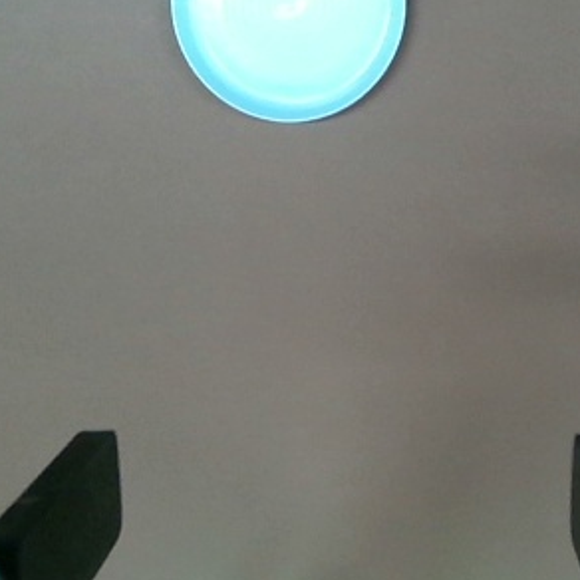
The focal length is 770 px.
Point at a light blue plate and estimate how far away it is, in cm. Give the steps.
Position in the image: (290, 0)
Endpoints: (171, 0), (406, 0)
Apparent span = 406 - 171 = 235 px
True span ≈ 18.3 cm
Distance from the camera = focal length * true span / apparent span = 770 * 18.3 / 235 = 60.0 cm
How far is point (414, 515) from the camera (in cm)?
68.9
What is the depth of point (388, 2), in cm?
59.9
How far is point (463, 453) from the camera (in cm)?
67.6
